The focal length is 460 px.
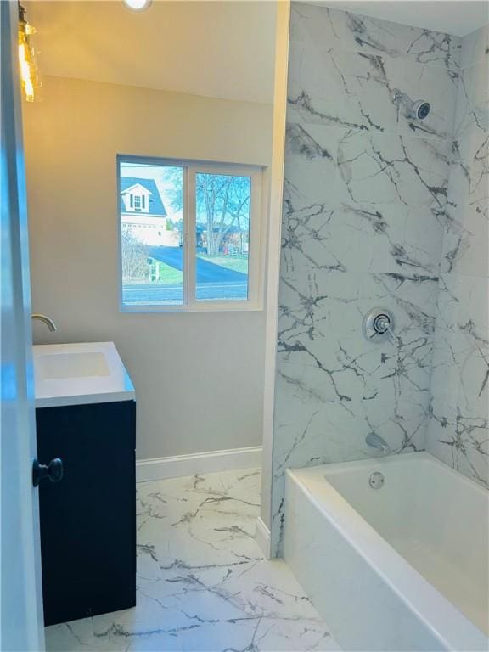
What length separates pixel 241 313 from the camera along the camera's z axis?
294 centimetres

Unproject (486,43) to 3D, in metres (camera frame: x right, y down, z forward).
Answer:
(1.03, -1.20, 1.95)

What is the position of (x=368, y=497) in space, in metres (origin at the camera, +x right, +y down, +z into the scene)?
(0.59, 0.81, 2.17)

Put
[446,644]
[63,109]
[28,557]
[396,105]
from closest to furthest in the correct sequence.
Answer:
[28,557], [446,644], [396,105], [63,109]

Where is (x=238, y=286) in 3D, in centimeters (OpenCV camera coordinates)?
(-4, -26, 301)

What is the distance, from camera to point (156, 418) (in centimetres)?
286

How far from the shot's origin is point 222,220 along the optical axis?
114 inches

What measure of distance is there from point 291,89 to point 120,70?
3.38 feet

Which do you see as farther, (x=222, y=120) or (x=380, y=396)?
(x=222, y=120)

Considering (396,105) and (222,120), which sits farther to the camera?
(222,120)

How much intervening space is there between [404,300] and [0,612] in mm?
1961

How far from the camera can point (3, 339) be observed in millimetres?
780

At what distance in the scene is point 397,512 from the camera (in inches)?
87.6

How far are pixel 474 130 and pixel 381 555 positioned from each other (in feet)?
5.89

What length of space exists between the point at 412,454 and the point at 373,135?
1.54m

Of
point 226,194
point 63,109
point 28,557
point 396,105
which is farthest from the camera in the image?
point 226,194

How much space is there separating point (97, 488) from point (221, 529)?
93 cm

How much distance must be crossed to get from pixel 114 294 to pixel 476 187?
1.93 meters

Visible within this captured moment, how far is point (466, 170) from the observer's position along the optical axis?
207 cm

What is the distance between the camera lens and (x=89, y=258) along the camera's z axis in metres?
2.57

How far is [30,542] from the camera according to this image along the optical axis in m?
1.02

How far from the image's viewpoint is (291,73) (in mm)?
1860

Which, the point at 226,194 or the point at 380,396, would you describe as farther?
the point at 226,194
